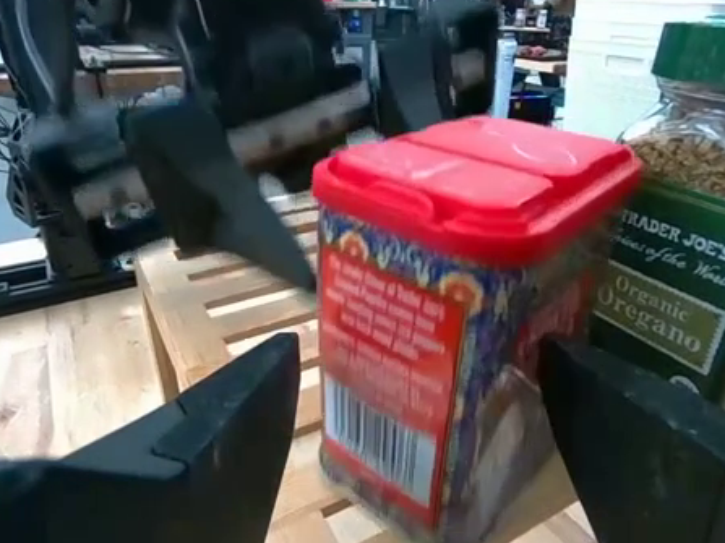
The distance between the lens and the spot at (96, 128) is 191 millimetres.
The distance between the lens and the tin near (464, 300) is 83 millimetres.
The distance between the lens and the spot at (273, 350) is 90 millimetres.
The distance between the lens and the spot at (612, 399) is 77 millimetres.
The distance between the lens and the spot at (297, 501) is 125 millimetres.
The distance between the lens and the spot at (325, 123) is 217 millimetres.
